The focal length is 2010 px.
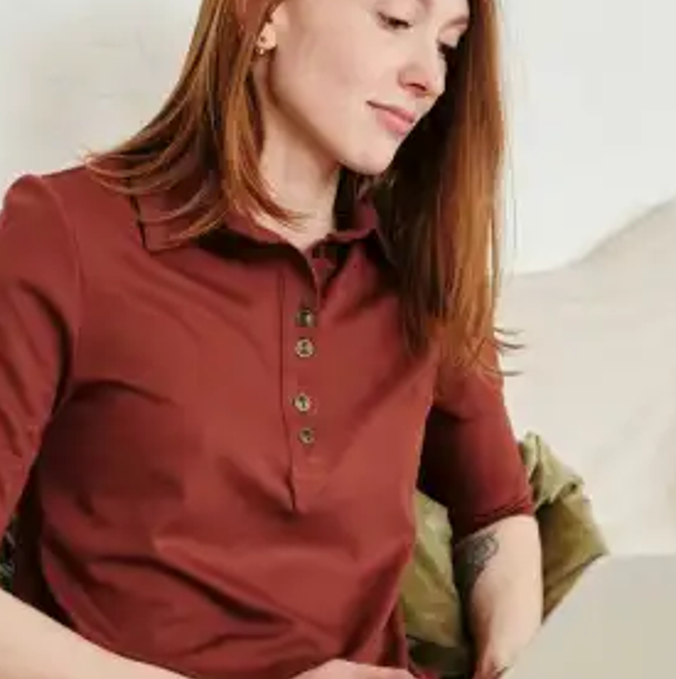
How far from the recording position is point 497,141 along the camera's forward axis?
142 centimetres

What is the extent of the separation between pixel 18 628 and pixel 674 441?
76 cm

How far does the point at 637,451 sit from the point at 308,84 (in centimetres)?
55

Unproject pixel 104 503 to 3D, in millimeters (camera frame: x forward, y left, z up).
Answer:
(1272, 149, -104)

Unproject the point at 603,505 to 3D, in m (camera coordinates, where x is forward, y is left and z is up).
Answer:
(1.69, -0.22, -0.14)

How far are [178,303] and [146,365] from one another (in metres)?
0.05

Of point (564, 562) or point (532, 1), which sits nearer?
point (564, 562)

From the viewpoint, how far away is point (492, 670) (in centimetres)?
137

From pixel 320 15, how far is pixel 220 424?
28 cm

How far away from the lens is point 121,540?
4.15ft

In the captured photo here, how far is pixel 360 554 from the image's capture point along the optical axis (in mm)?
1328

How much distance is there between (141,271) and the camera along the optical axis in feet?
4.23

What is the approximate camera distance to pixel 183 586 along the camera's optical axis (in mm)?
1263

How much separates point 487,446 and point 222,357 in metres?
0.27

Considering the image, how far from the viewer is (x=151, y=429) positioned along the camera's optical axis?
127cm

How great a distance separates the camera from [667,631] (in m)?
1.07

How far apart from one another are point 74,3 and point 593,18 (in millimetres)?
580

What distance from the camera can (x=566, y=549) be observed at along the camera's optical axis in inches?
60.3

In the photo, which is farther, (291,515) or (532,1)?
(532,1)

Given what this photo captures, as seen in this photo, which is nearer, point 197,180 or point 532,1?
point 197,180

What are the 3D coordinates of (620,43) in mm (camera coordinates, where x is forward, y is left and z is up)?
(1957, -272, 285)
